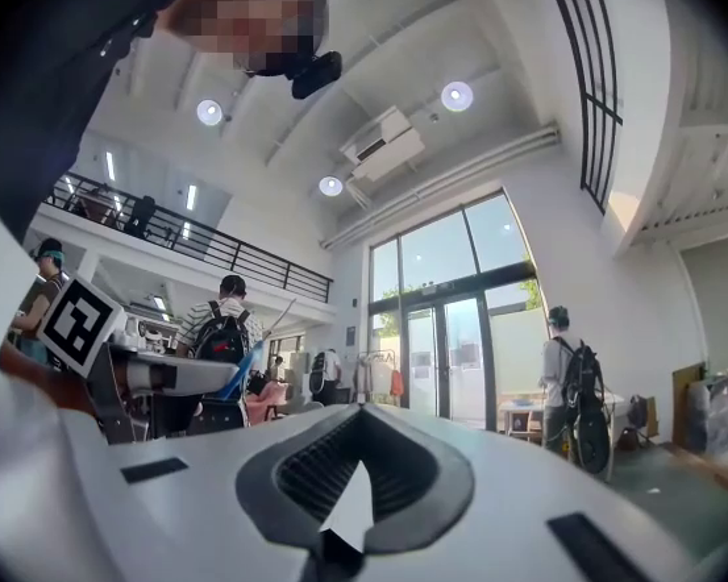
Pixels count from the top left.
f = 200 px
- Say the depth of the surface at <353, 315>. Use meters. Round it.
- About 4.7m.
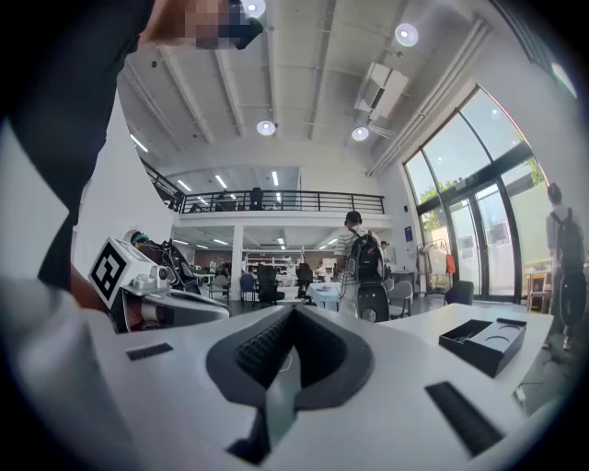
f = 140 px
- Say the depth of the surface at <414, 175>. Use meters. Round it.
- About 3.6m.
